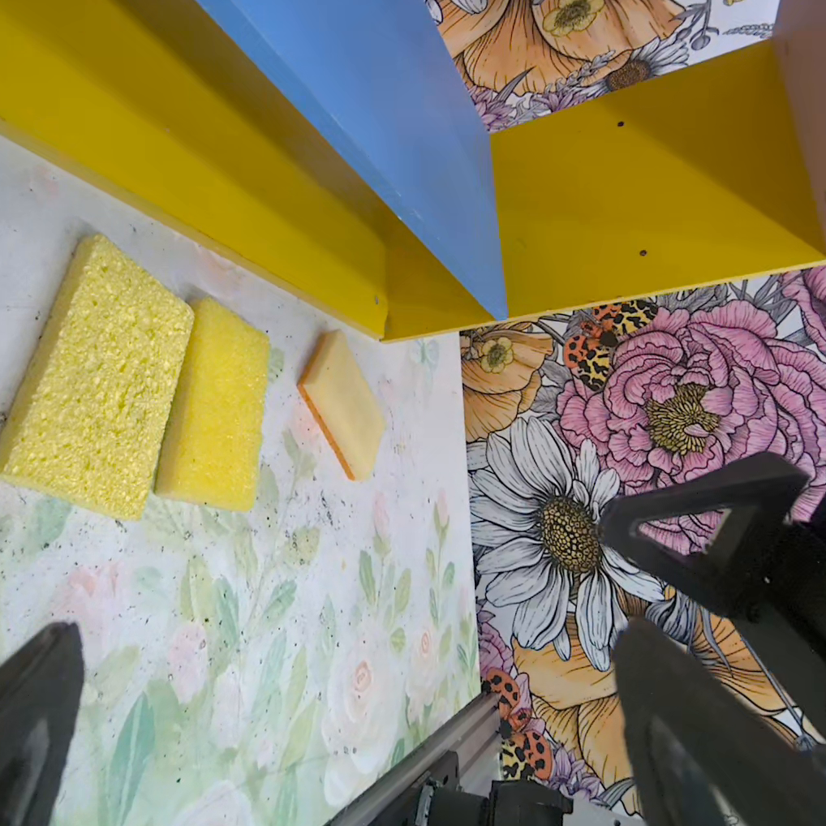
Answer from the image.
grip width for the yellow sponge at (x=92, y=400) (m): 0.074
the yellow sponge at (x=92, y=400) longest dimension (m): 0.119
